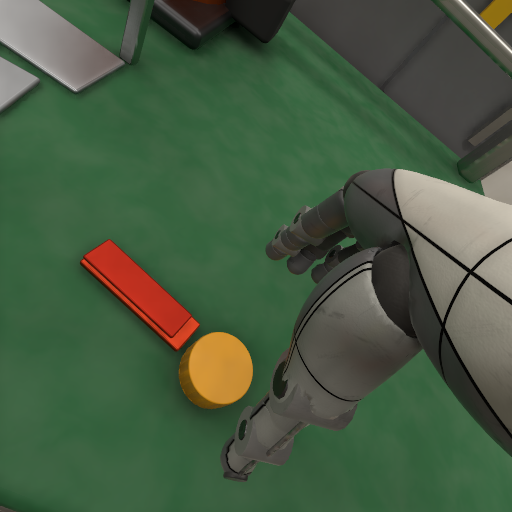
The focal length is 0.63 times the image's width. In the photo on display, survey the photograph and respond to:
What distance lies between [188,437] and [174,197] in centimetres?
21.1

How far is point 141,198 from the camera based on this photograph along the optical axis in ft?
1.008

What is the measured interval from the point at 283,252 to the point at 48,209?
189mm

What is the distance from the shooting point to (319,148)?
52.3 cm

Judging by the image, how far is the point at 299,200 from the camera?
0.429 meters

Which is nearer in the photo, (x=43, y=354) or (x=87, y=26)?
(x=43, y=354)

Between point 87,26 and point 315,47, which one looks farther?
point 315,47

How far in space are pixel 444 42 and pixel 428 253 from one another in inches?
43.58

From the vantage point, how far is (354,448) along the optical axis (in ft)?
0.958

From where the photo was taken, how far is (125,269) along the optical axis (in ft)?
0.833

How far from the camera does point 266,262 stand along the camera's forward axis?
1.139 feet

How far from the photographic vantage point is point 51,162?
0.915 ft

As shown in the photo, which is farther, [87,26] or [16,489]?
[87,26]

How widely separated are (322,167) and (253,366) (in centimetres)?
33.1

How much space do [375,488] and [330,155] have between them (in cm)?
43.7

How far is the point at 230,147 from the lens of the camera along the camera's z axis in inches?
16.17

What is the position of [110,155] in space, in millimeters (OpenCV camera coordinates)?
(-138, -95, 313)

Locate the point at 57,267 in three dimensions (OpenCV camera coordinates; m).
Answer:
(-0.144, 0.008, 0.241)

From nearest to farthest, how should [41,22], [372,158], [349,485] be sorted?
[349,485] < [41,22] < [372,158]

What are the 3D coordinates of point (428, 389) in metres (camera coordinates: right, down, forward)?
(0.197, 0.152, 0.378)

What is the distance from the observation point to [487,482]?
35.3cm

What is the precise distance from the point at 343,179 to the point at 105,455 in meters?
0.455

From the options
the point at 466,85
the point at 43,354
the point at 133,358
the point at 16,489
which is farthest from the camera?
the point at 466,85
